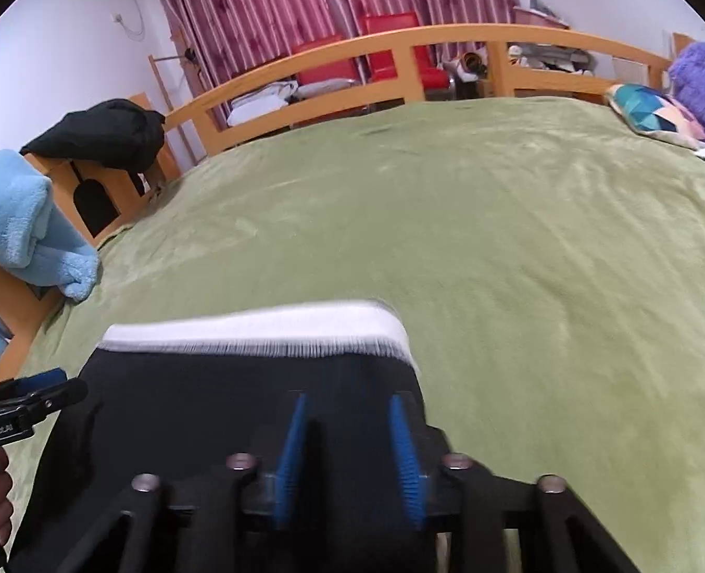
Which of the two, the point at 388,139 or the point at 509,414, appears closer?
the point at 509,414

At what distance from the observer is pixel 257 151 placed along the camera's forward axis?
831mm

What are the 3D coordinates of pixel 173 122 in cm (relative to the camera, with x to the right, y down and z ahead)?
(-59.8, -57.3, 86.5)

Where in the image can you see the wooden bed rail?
(343,63)

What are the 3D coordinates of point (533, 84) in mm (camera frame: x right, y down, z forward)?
(546, -633, 720)

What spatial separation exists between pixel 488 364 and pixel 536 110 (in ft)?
2.521

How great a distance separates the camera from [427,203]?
37.6cm

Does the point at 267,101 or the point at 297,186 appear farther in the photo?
the point at 267,101

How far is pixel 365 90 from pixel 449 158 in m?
0.509

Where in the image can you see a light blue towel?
(15, 225)

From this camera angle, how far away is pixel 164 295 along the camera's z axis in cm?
38.9

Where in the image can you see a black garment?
[98, 131]

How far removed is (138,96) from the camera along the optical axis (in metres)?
0.790

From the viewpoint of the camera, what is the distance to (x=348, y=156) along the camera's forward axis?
1.958 feet

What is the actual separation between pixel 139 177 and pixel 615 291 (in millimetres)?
1254

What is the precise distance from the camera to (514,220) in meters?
0.310

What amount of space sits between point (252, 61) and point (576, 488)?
2.528 m

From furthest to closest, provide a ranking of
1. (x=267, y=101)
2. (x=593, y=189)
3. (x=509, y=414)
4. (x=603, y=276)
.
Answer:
(x=267, y=101)
(x=593, y=189)
(x=603, y=276)
(x=509, y=414)

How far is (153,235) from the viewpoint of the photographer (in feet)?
2.055

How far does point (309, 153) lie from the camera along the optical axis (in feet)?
2.229
